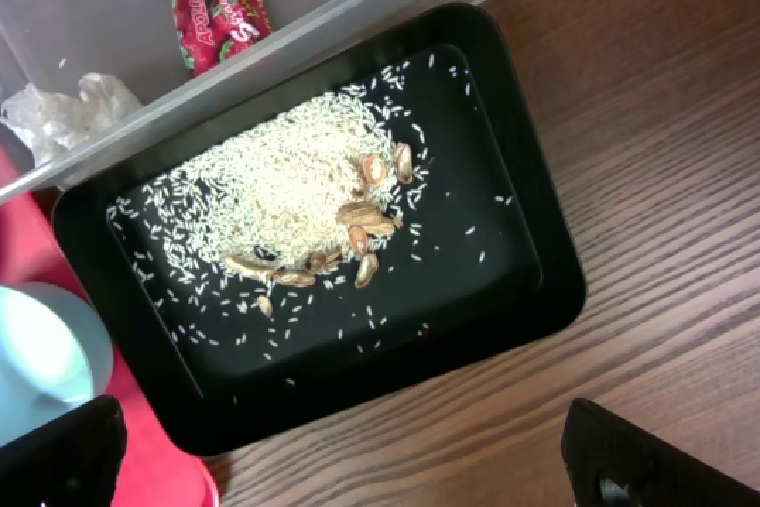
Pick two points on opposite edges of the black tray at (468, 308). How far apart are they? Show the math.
Real size ~ 27.2 cm
Opposite edges: (120, 349), (539, 149)
Size in the image = sqrt((539 - 120)**2 + (349 - 149)**2) = 464 px
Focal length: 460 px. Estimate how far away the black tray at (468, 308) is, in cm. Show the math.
Distance from the camera = focal length * real size / size in the image = 460 * 27.2 / 464 = 27.0 cm
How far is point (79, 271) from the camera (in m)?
0.27
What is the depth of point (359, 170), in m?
0.28
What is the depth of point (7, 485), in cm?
6.3
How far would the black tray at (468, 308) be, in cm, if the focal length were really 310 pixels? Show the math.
Distance from the camera = focal length * real size / size in the image = 310 * 27.2 / 464 = 18.2 cm
